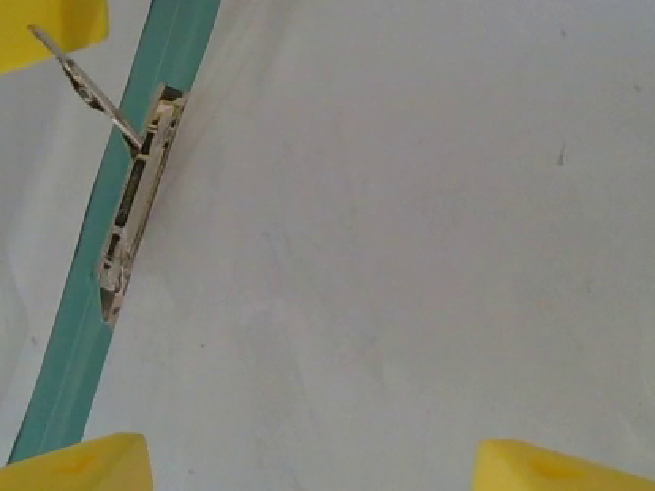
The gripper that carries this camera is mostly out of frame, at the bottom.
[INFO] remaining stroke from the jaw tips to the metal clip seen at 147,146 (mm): 153
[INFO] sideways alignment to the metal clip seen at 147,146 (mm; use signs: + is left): 62
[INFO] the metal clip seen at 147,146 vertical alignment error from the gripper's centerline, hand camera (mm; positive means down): -2
